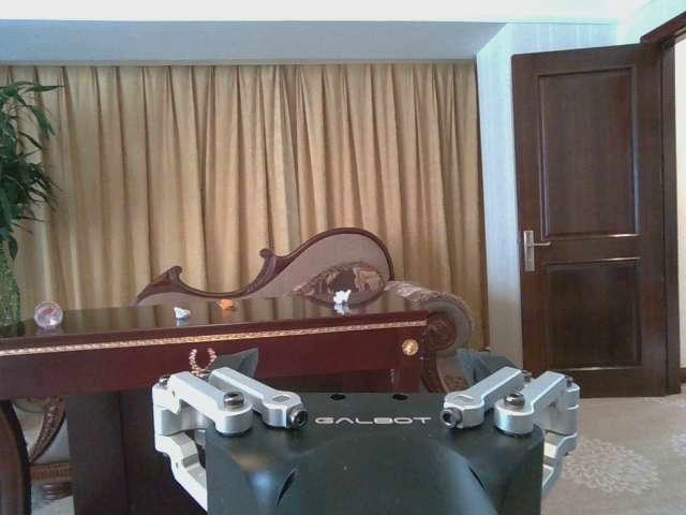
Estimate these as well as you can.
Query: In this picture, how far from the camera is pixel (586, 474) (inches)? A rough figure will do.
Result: About 67 inches.
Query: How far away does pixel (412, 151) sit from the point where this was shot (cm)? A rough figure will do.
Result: Looks like 332 centimetres.
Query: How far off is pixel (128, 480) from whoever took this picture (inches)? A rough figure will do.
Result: 57 inches from the camera.
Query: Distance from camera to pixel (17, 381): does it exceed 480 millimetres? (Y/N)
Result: Y
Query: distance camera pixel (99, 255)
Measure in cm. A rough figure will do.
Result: Maybe 305 centimetres.
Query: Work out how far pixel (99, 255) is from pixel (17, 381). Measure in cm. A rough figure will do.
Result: Looks like 226 centimetres.
